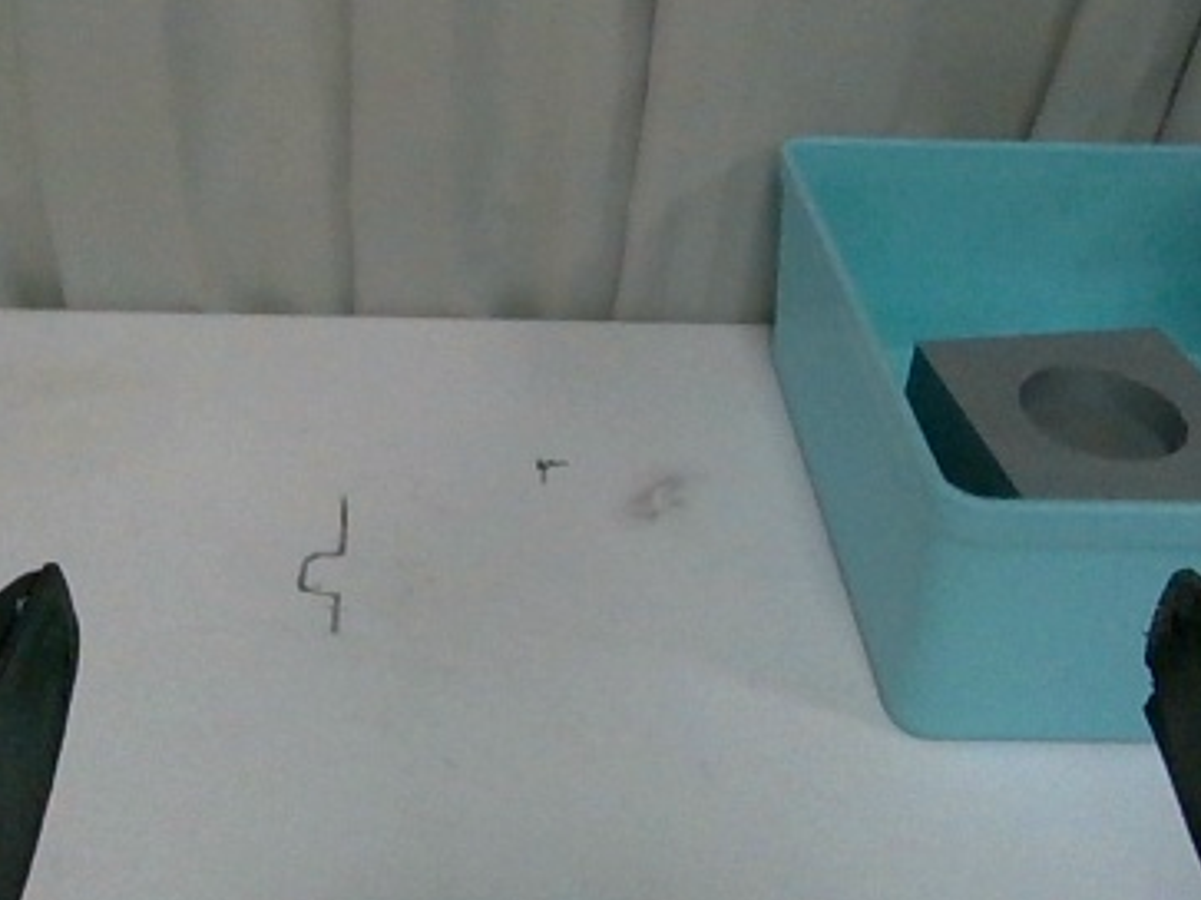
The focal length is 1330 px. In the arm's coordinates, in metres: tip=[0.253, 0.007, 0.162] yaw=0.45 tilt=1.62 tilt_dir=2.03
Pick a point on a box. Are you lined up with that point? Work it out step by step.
Box: at (1000, 603)
Where the gripper would land if lowered vertically: below the image
Error right in the image ≈ 0.148 m
Error up in the image ≈ 0.210 m
Image right, in the arm's axes = (cos(yaw), sin(yaw)) = (cos(0.45), sin(0.45)) = (0.900, 0.435)
Image up, in the arm's axes = (-sin(yaw), cos(yaw)) = (-0.435, 0.900)
Move = error right × image right + error up × image up = 0.148 × (0.900, 0.435) + 0.210 × (-0.435, 0.900) = (0.042, 0.253) m
Goal = tip + move = (0.253, 0.007) + (0.042, 0.253) = (0.295, 0.260) m
Length of the move = √(0.042² + 0.253²) = 0.256 m
Lined up (within 0.02 m)? 0.256 ≥ 0.02, so no
